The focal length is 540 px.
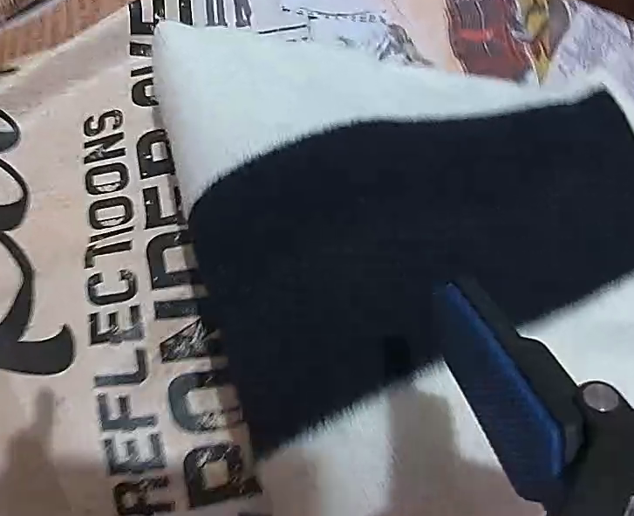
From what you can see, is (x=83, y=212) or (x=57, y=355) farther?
(x=83, y=212)

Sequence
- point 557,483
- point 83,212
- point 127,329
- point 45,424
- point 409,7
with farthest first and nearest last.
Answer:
1. point 409,7
2. point 83,212
3. point 127,329
4. point 45,424
5. point 557,483

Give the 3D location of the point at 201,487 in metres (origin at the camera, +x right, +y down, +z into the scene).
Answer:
(-0.040, 0.093, 0.197)

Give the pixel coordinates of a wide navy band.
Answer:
[428, 215]

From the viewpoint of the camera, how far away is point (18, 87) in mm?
253

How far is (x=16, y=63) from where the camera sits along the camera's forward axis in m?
0.303

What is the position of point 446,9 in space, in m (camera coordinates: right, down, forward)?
(0.092, -0.157, 0.320)

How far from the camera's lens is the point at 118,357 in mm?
209

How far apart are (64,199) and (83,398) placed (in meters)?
0.103

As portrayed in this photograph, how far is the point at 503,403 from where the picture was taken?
93 mm

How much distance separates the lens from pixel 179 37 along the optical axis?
0.235 meters

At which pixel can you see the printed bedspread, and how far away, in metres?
(71, 232), 0.236 metres

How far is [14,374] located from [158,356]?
0.203 feet

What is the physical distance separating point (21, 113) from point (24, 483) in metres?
0.199

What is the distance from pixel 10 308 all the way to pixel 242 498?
5.15 inches

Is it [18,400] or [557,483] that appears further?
[18,400]

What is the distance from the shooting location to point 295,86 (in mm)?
218

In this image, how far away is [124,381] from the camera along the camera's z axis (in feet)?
0.679

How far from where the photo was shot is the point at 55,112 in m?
0.266
